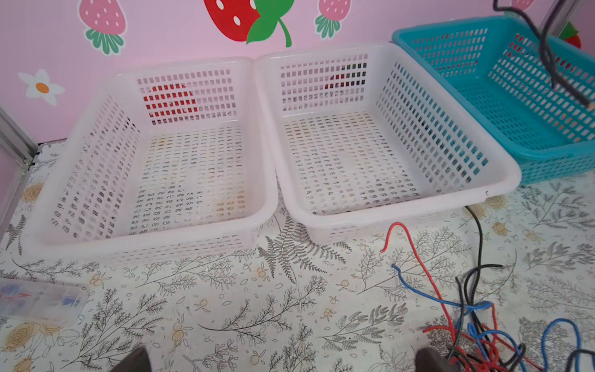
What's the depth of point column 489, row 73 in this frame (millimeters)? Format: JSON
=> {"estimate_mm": 613}
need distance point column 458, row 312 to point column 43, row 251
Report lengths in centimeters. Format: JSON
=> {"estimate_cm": 44.3}
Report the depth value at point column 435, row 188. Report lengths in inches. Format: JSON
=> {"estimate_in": 16.0}
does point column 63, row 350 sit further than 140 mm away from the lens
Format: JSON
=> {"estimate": true}
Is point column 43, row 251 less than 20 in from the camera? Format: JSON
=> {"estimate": true}
